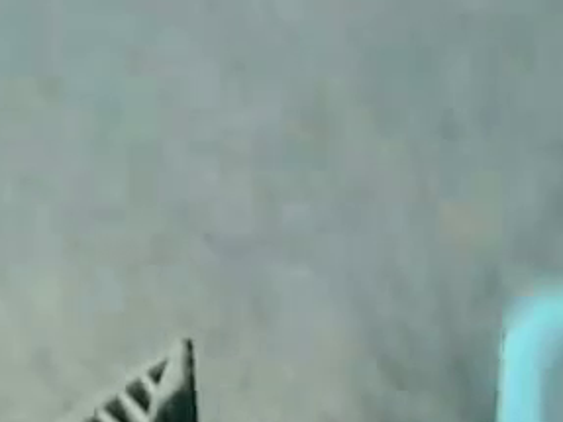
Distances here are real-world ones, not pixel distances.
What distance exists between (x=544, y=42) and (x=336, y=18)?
6.6 centimetres

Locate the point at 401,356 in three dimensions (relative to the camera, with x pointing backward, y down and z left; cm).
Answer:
(-23.6, 3.9, -3.2)

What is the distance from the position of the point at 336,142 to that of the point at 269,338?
0.212 ft

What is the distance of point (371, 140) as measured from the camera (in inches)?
10.54

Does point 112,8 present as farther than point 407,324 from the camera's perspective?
Yes

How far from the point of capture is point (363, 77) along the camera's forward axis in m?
0.279

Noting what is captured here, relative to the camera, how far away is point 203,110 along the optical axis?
0.286 meters

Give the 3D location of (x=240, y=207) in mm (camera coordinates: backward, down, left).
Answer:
(-267, -1, 12)

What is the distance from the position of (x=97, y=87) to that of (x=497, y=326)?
15.4 centimetres

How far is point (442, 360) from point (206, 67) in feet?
0.410

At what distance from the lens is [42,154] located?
0.291m

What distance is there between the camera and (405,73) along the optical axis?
10.86 inches

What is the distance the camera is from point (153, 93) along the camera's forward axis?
29.3 cm

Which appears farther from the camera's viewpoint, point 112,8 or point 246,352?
point 112,8

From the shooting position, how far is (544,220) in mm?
245

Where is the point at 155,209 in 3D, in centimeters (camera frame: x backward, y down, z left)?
(-27.3, -0.1, 3.9)

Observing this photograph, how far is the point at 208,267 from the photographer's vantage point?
260 millimetres

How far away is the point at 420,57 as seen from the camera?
0.277 metres

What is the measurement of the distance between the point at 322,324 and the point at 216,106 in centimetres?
8.3

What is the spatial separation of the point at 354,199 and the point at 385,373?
0.054m
